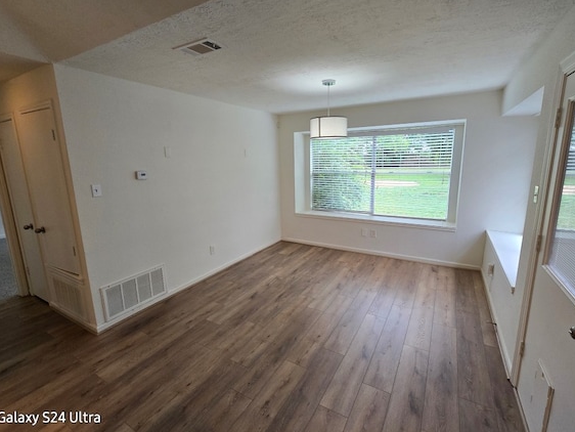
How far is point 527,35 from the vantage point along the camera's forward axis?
1737 mm

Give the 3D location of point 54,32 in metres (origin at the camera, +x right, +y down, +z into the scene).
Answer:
(-1.60, -1.27, 1.85)

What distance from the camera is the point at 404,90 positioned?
320 cm

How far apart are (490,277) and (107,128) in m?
4.33

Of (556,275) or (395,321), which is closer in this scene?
(556,275)

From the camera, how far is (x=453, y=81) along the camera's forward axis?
2.82m

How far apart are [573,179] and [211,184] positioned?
137 inches

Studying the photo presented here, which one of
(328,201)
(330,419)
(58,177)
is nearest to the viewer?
(330,419)

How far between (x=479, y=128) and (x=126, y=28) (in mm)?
3879

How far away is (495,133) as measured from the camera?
130 inches

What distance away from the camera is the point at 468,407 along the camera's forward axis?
5.69ft

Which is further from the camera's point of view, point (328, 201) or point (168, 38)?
point (328, 201)

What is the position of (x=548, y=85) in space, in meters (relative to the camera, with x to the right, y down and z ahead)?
(1.69, -0.84, 1.66)

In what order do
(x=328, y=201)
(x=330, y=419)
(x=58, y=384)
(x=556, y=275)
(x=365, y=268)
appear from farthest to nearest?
(x=328, y=201)
(x=365, y=268)
(x=58, y=384)
(x=330, y=419)
(x=556, y=275)

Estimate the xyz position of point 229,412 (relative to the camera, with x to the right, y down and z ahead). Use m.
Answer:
(-0.38, 1.28, 1.79)

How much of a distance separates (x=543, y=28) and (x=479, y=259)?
2.95m

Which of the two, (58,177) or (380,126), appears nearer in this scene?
(58,177)

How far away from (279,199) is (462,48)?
369cm

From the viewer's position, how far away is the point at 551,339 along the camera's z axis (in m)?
1.37

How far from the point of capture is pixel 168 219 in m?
3.21

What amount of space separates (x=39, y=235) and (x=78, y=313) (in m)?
0.96

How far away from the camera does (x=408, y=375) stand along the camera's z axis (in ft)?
6.63

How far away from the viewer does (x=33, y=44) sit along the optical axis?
78.9 inches
